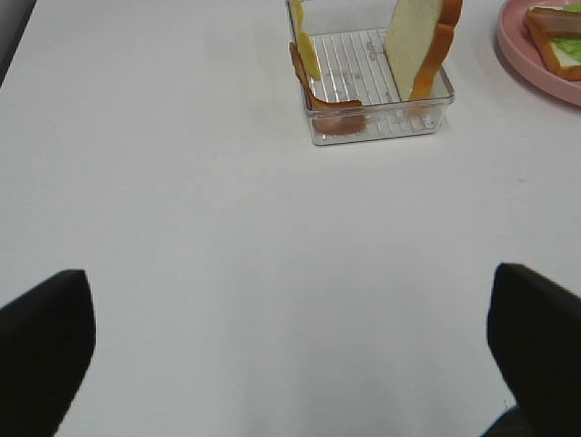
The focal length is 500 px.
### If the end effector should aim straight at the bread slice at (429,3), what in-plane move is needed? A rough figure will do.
Right: 13 cm, up: 5 cm

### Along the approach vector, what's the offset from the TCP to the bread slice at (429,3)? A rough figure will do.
36 cm

